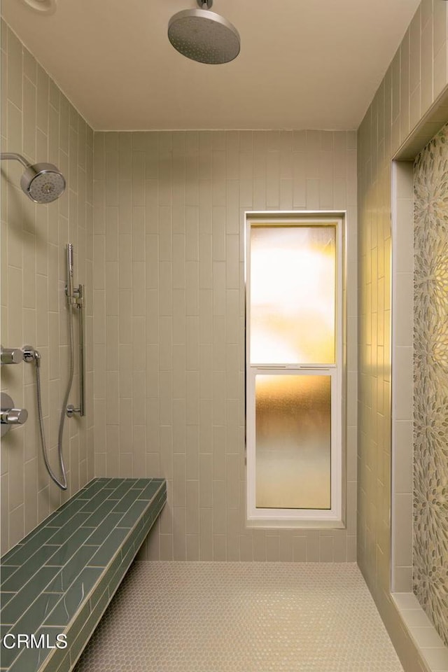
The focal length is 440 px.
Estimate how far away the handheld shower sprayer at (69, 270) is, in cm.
210.7
